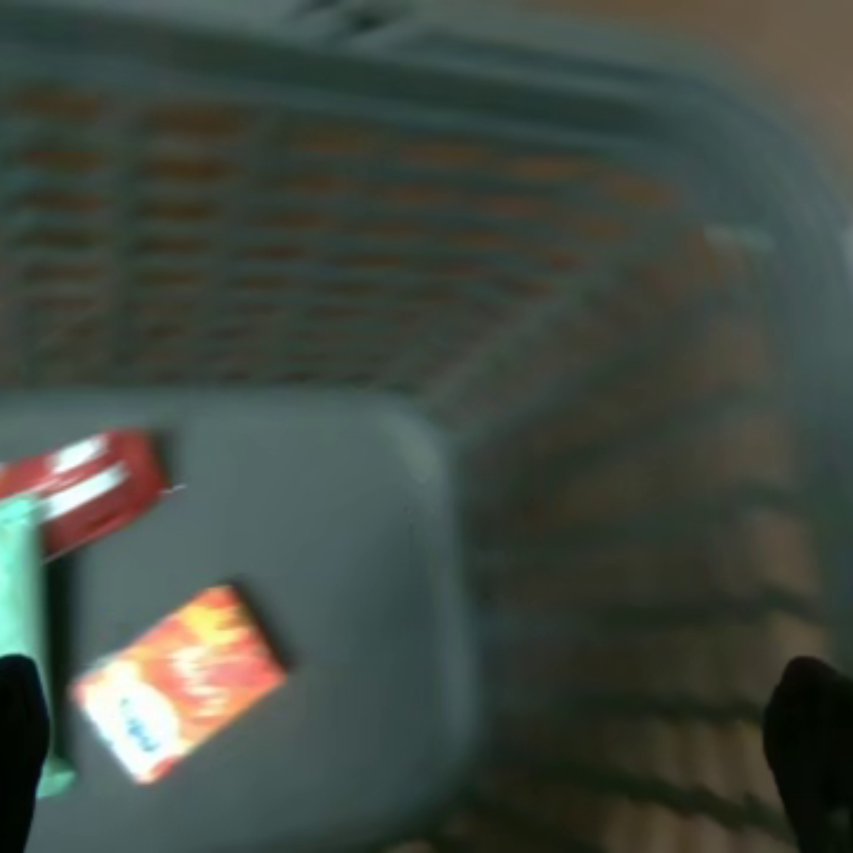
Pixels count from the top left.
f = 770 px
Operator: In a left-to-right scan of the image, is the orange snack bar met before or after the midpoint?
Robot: before
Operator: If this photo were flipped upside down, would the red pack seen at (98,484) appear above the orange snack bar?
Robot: no
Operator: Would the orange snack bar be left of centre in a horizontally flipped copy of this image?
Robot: no
